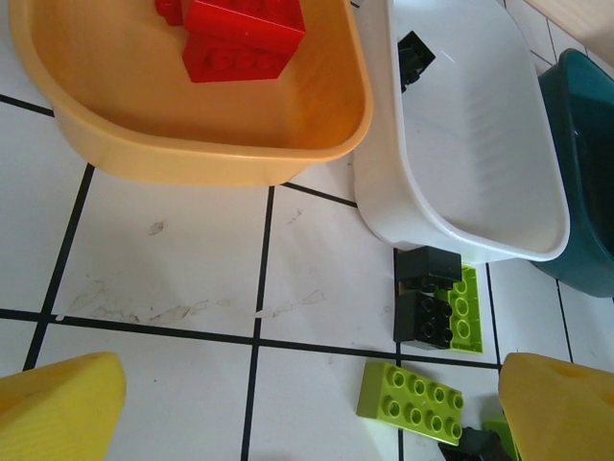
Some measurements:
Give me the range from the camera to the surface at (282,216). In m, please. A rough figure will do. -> Roughly 0.24m
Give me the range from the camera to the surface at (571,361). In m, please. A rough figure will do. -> Roughly 0.33m
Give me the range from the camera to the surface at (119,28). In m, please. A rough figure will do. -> Roughly 0.22m
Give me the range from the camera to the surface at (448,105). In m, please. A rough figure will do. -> Roughly 0.36m
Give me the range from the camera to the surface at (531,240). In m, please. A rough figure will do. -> Roughly 0.28m
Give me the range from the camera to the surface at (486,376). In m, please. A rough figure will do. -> Roughly 0.28m
